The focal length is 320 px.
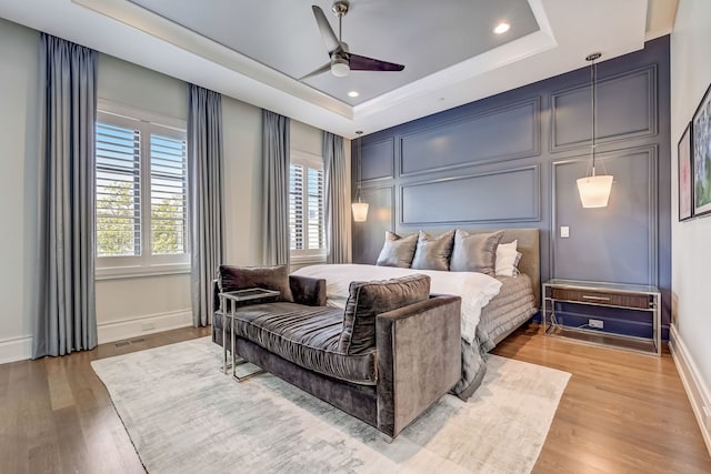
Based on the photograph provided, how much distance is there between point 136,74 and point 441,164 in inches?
163

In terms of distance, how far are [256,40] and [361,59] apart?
4.32 feet

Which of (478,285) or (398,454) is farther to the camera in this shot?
(478,285)

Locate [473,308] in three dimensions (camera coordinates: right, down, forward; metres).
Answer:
(0.89, 0.54, 2.43)

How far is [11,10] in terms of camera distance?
8.89 ft

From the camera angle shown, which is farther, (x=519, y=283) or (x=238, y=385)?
(x=519, y=283)

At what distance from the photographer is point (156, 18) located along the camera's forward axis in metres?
3.00

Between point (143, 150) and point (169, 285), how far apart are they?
5.39ft

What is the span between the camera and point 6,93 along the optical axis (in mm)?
2941

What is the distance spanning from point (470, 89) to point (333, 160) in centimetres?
264

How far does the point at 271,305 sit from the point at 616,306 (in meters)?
3.32

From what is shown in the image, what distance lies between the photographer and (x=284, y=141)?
5105mm

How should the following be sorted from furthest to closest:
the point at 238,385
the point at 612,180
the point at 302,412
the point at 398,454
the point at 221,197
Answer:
the point at 221,197, the point at 612,180, the point at 238,385, the point at 302,412, the point at 398,454

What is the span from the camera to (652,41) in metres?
3.33

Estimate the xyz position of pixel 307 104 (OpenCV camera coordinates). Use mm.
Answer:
(-692, -1893, 4605)

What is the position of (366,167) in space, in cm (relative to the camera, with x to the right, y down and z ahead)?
(20, -133, 612)

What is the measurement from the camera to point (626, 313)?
11.3 feet

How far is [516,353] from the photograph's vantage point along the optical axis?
3.07 m

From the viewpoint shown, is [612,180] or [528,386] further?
[612,180]

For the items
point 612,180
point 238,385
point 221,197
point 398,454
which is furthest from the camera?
point 221,197

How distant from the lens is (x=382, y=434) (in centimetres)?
180

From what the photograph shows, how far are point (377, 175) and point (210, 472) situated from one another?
16.6ft

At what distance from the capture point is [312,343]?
1.97m
